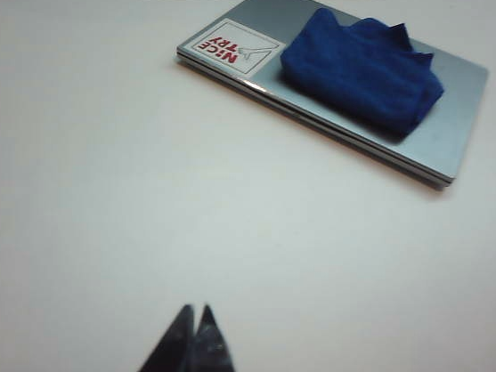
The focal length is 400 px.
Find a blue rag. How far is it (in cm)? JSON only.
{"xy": [362, 68], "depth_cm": 45.1}
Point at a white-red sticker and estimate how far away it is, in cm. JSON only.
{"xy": [239, 47], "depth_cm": 48.4}
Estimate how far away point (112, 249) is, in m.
0.31
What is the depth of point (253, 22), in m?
0.53
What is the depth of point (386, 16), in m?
0.63
